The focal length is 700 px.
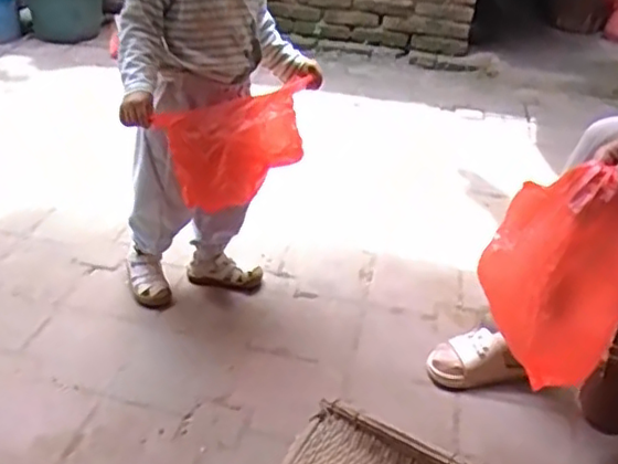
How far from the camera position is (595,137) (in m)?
1.139

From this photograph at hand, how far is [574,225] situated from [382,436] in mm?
422

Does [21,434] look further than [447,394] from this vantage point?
No

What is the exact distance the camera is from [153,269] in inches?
58.72

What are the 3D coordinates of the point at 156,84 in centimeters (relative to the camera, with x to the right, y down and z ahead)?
(-27.0, -26.0, 121.9)

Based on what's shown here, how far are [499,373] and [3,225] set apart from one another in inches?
45.97

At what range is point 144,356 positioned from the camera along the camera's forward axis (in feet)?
4.316

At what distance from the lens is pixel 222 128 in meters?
1.272

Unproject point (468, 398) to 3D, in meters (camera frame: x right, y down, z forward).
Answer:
(0.297, 0.310, 1.318)

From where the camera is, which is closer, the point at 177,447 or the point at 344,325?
the point at 177,447

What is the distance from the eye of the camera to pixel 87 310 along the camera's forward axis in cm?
146.1

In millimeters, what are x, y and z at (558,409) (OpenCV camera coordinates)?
(452, 321, 1287)

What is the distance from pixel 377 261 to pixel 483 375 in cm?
43.2

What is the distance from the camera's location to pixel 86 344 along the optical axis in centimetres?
134.1

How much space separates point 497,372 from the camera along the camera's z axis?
1.321 meters

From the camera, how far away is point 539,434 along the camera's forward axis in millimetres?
1245

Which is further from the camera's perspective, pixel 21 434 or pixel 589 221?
pixel 21 434

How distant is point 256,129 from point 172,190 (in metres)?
0.211

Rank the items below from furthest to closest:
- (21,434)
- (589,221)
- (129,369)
(129,369)
(21,434)
(589,221)

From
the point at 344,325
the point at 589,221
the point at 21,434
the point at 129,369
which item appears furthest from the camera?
the point at 344,325

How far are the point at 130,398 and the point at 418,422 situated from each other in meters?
0.518

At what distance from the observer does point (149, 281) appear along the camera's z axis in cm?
150.0

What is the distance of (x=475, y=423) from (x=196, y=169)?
26.88 inches
